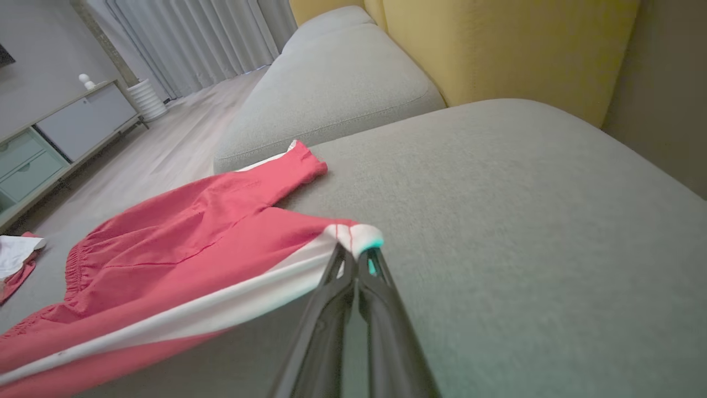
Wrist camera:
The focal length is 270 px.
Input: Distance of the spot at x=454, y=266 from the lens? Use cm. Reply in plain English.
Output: The depth of the spot at x=454, y=266 is 20.4 centimeters.
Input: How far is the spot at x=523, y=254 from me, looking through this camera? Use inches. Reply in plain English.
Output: Along the camera's viewing axis, the spot at x=523, y=254 is 7.8 inches out.
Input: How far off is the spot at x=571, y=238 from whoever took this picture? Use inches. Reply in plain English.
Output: The spot at x=571, y=238 has a depth from the camera of 7.8 inches.
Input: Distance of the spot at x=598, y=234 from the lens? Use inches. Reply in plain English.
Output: The depth of the spot at x=598, y=234 is 7.7 inches.
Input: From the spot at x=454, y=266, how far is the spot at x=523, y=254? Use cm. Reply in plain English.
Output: distance from the spot at x=454, y=266 to the spot at x=523, y=254 is roughly 5.0 centimeters
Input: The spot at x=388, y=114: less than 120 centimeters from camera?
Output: Yes.
